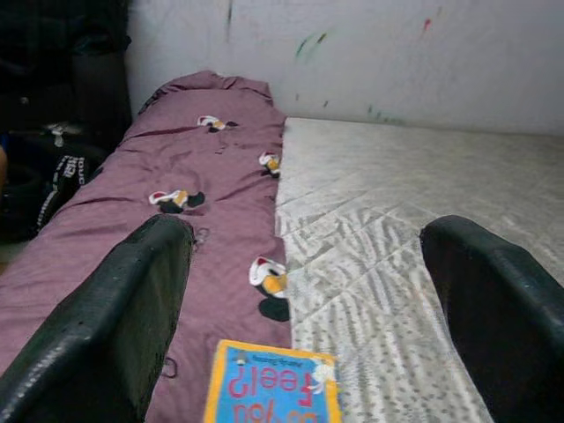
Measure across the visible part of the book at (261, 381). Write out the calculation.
True size ≈ 15.8 cm
Opposite edges: (211, 381), (334, 381)
Size in the image = 334 - 211 = 123 px
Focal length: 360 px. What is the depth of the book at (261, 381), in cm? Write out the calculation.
Depth = focal length · true size / size in the image = 360 · 15.8 / 123 = 46.2 cm
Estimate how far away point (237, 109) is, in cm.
127.2
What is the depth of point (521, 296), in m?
0.065
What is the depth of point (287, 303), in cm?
58.5
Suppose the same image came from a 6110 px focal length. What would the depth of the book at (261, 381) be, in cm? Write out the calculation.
Depth = focal length · true size / size in the image = 6110 · 15.8 / 123 = 784.9 cm
